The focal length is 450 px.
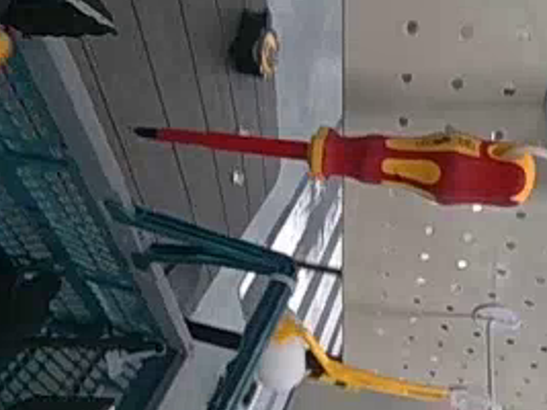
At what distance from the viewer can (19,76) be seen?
0.813 feet

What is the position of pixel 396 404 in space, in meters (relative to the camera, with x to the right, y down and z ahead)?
(0.731, 1.197, 2.519)

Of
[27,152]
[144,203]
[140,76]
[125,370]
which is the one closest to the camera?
[27,152]

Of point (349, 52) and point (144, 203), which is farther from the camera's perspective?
point (144, 203)

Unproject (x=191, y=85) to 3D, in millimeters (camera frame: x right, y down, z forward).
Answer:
(-104, -157, 615)

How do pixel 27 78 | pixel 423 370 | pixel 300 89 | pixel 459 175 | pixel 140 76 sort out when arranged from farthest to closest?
pixel 300 89
pixel 140 76
pixel 423 370
pixel 27 78
pixel 459 175

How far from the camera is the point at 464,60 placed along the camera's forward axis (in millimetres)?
235

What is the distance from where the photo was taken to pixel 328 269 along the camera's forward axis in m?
2.965

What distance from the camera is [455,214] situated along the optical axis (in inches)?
11.85

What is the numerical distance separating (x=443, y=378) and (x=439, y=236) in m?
0.204

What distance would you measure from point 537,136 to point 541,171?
2.5 centimetres

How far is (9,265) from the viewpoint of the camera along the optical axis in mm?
389

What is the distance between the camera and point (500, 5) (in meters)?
0.212

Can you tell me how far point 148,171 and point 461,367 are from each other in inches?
16.57

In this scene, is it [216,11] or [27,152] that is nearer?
[27,152]

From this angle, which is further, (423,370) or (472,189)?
(423,370)

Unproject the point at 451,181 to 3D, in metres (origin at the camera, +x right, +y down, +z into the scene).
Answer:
(0.076, -0.010, 0.181)

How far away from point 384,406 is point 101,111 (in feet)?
8.377

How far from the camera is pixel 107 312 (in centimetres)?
40.0

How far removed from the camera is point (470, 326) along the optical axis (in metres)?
0.371

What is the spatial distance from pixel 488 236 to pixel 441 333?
13.2 centimetres

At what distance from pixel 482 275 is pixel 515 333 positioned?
77 millimetres

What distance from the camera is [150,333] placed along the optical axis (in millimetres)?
393
